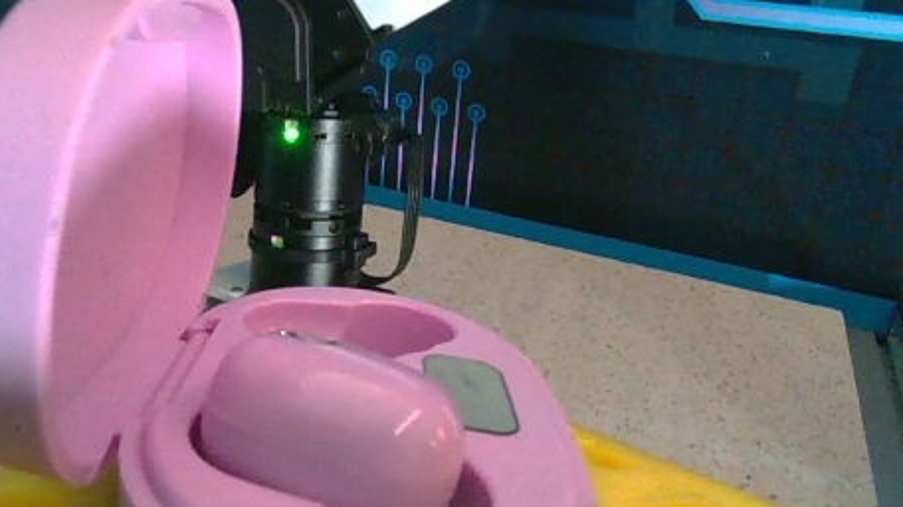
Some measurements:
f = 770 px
The lid is at a depth of 3.2 inches.
The earbud is at a depth of 2.5 inches.
The longest visible dimension of the earbud is 0.9 inches.
For the earbud, the width is 0.5 inches.
